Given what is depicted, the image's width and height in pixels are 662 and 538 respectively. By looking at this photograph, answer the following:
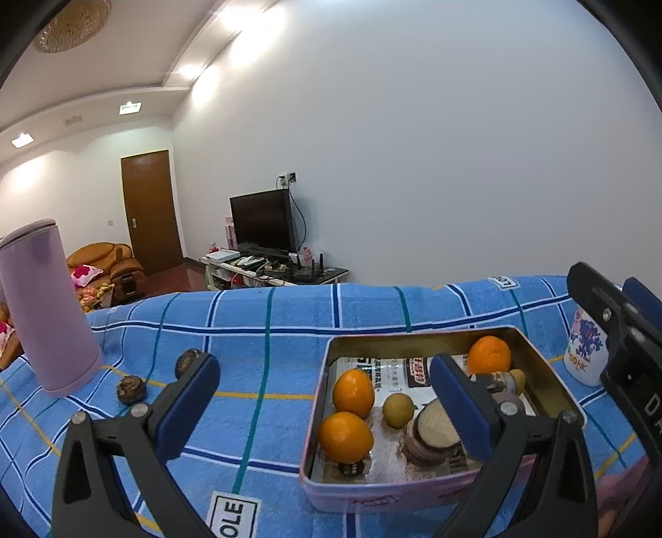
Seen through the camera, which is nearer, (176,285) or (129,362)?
(129,362)

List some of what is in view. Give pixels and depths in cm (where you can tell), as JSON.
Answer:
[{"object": "desk", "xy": [265, 331], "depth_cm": 27.9}, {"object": "pink tumbler", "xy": [46, 306]}]

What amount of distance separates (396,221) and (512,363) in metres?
1.175

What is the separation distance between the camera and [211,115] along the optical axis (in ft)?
7.369

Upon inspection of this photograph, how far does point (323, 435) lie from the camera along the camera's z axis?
151 millimetres

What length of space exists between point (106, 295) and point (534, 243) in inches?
111.66

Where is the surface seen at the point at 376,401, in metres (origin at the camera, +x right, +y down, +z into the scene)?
(0.049, 0.106, 0.208)

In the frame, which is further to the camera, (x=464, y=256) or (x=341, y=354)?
(x=464, y=256)

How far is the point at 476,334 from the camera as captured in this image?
22.0cm

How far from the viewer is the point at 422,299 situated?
28.4cm

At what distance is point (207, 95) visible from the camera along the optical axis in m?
2.223

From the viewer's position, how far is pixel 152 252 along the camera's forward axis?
357.0 cm

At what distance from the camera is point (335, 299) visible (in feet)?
0.955

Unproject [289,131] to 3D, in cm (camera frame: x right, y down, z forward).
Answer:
(-23.8, -108.9, 158.3)

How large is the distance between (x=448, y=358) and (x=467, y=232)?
3.822 ft

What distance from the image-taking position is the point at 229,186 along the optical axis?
234.4cm

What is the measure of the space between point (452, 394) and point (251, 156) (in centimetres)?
229.5

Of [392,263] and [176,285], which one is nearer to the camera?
[392,263]
